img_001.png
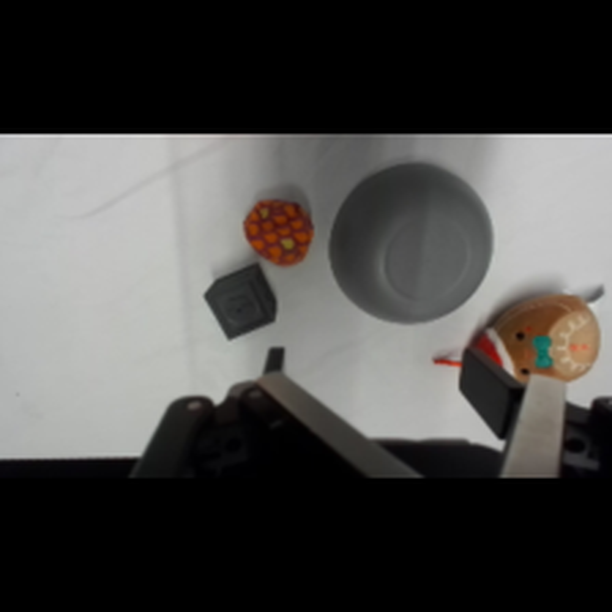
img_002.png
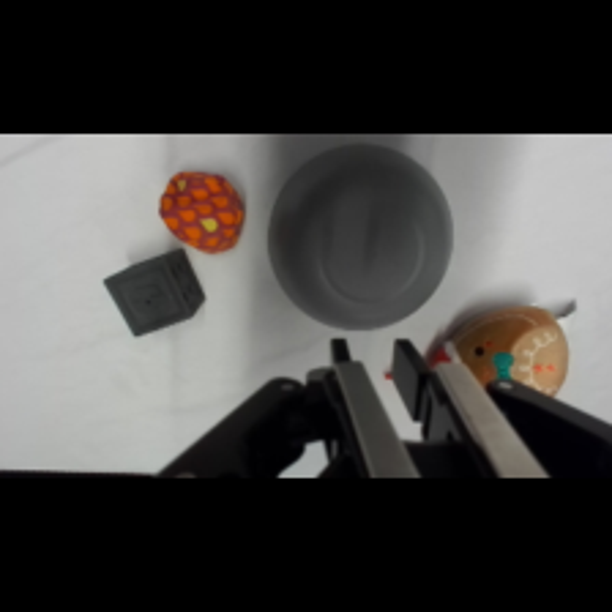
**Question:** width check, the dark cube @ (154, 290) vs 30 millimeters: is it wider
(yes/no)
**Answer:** Yes

